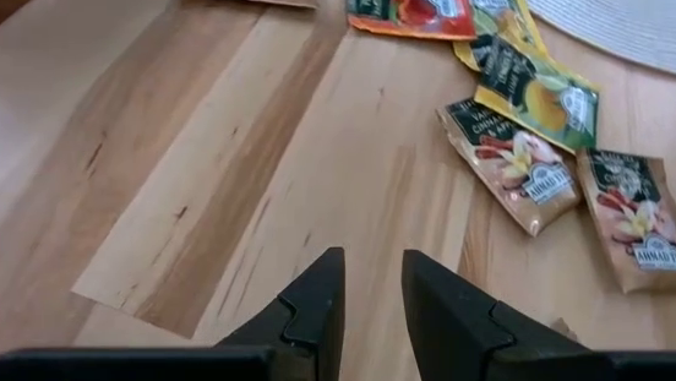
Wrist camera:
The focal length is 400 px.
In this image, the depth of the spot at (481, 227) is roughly 17.8 centimetres.
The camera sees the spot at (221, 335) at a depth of 13.6 centimetres.
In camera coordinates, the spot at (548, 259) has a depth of 17.7 centimetres.
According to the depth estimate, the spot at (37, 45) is 17.6 centimetres from the camera.
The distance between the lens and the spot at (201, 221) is 15.4 centimetres.
